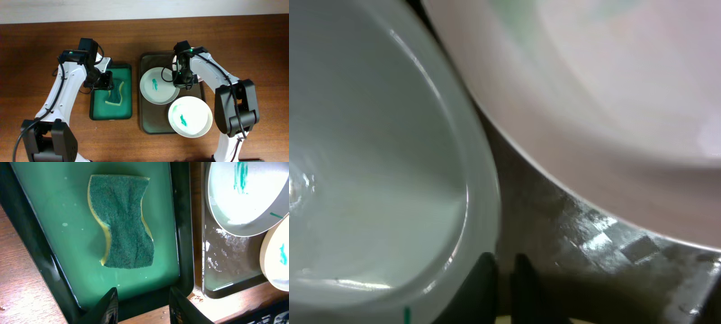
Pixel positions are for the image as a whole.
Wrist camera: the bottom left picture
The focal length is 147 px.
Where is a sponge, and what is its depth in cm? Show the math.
Location: (122, 220)
Edge pixels: (117, 175), (123, 268)
Size in the image = sqrt((123 - 117)**2 + (268 - 175)**2) = 93 px
Physical size ~ 11.4 cm
Distance = focal length * physical size / size in the image = 147 * 11.4 / 93 = 18.0 cm
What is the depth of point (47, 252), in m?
0.18
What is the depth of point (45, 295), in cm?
21.5
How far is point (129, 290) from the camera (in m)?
0.24
